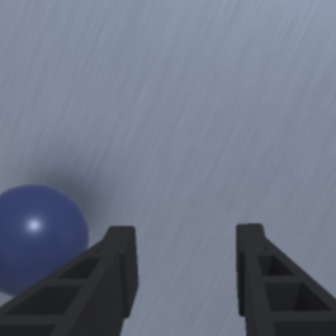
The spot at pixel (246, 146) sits 31.1 centimeters from the camera.
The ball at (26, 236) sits 27.2 centimeters from the camera.
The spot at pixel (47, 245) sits 27.5 centimeters from the camera.
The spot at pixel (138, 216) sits 33.0 centimeters from the camera.
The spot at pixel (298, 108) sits 30.1 centimeters from the camera.
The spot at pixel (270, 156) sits 31.1 centimeters from the camera.
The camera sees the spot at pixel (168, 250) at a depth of 33.4 centimeters.
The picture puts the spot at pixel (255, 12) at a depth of 28.8 centimeters.
